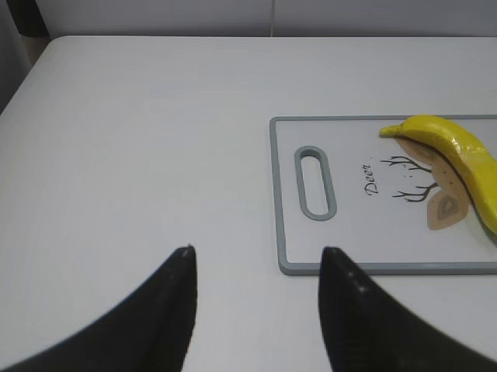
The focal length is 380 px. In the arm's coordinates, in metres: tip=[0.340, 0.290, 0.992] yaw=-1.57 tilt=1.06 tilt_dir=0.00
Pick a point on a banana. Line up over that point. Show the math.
Banana: pixel (458, 145)
Spot straight below the gripper: below the picture
Gap right in the picture ~ 0.234 m
Gap up in the picture ~ 0.256 m
Picture right, in the arm's axes = (cos(yaw), sin(yaw)) = (cos(-1.57), sin(-1.57)) = (0.001, -1.000)
Picture up, in the arm's axes = (-sin(yaw), cos(yaw)) = (1.000, 0.001)
Move = gap right * picture right + gap up * picture up = 0.234 * (0.001, -1.000) + 0.256 * (1.000, 0.001) = (0.256, -0.234) m
Goal = tip + move = (0.340, 0.290) + (0.256, -0.234) = (0.596, 0.056) m
Length of the move = sqrt(0.256**2 + (-0.234)**2) = 0.347 m
Lined up to begin with (within 0.02 m)? 0.347 >= 0.02, so no
